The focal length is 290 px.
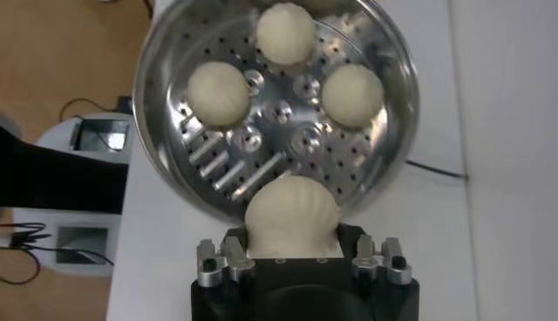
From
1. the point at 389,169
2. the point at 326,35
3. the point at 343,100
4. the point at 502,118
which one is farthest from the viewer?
the point at 502,118

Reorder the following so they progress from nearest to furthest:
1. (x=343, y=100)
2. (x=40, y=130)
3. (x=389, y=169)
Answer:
(x=389, y=169), (x=343, y=100), (x=40, y=130)

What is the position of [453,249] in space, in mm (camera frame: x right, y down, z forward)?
(289, 139, 476)

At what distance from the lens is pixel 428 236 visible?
1.575ft

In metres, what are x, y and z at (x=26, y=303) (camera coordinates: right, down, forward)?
(-0.969, 0.524, 1.084)

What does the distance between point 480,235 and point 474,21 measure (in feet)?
1.232

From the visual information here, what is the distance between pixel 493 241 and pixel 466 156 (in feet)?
0.492

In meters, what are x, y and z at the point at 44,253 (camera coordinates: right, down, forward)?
(-0.763, 0.281, 0.914)

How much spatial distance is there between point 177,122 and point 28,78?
4.634 ft

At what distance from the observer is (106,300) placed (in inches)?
43.16

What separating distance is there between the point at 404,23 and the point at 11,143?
892 mm

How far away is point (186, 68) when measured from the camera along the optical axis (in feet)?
1.206

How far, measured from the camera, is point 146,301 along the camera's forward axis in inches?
17.71

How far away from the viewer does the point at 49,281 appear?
1100 millimetres

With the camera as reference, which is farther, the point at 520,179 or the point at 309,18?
the point at 520,179

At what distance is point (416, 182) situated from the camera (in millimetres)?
500

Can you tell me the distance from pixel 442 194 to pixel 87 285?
4.153 ft

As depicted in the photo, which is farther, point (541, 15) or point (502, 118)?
point (502, 118)

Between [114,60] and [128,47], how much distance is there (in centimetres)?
8.8

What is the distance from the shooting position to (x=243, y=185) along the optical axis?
34.5 centimetres

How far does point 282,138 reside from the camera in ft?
1.174

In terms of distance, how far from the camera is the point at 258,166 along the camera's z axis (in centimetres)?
35.0

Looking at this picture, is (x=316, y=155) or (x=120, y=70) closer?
(x=316, y=155)
